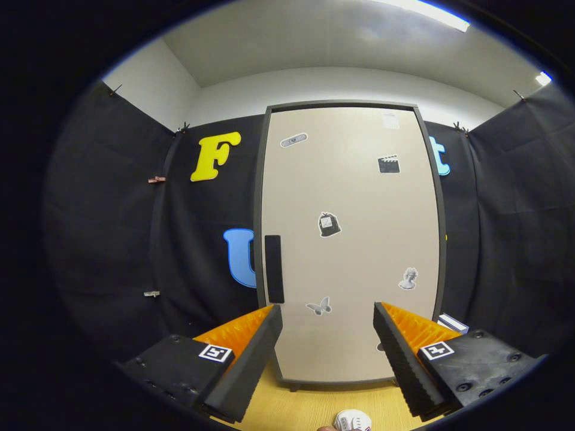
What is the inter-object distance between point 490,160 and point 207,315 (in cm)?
174.3

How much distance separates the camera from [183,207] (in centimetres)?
95.4

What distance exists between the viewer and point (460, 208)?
0.70 metres

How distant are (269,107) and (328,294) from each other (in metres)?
0.51

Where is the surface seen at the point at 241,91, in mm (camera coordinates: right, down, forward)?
(-393, -1006, 1110)

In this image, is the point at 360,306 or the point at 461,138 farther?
the point at 461,138

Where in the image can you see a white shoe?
[353, 420]

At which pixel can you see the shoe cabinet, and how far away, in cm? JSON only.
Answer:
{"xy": [351, 240], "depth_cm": 32.7}

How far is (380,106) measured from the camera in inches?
14.05

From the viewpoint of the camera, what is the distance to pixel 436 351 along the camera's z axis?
4.6cm

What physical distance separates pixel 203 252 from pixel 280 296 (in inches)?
26.60

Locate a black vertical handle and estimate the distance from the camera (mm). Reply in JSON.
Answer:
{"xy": [274, 268], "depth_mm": 353}

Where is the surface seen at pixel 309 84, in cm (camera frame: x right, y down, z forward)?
(8.5, -100.2, 102.1)

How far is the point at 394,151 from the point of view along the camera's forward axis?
0.33 meters

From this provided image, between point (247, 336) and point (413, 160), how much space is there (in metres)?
0.41

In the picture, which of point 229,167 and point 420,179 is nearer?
point 420,179

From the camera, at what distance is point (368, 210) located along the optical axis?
327 millimetres

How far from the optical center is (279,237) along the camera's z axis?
359 millimetres

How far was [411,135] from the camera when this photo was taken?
1.060ft

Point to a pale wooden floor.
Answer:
(299, 406)
